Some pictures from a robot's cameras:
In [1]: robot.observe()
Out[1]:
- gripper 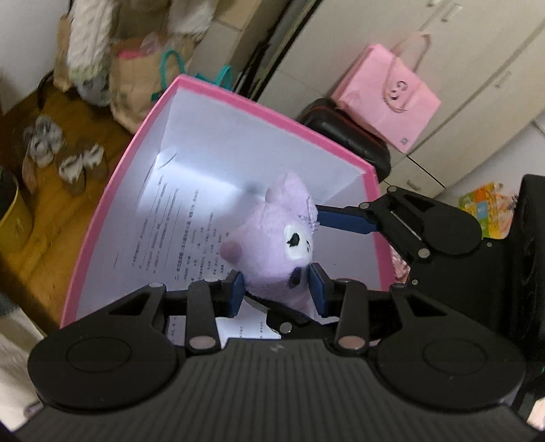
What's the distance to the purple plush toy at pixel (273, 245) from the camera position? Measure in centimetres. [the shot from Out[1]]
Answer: 13.6
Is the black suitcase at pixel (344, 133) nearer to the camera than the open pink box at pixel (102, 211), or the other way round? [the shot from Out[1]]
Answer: open pink box
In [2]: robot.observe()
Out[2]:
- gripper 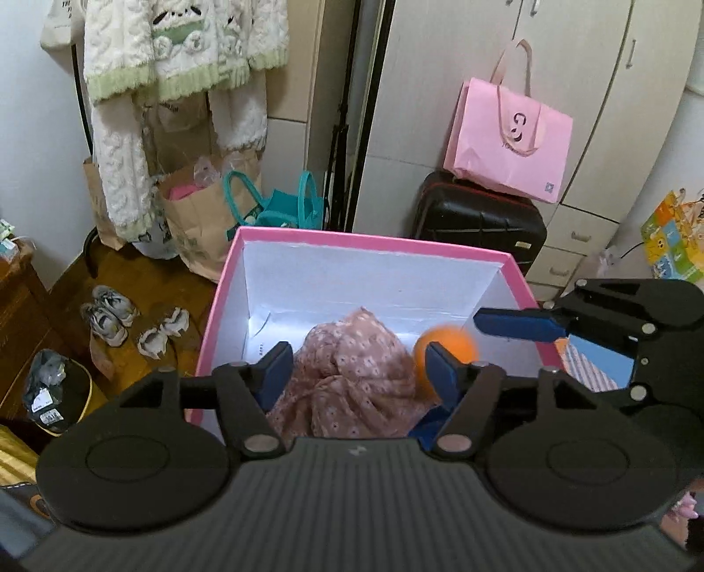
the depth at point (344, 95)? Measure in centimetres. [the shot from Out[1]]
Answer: 71.9
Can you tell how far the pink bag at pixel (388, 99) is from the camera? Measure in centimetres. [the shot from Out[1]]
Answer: 71.7
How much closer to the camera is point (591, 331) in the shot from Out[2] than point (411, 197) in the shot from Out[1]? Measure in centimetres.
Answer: 3.7
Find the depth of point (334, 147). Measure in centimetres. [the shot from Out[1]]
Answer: 22.9
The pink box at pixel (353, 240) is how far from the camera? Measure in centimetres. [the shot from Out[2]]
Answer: 22.1
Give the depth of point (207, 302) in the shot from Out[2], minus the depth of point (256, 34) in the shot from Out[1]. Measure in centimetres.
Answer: 16.0
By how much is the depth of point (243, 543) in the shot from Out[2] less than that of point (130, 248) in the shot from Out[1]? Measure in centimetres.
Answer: 15.9
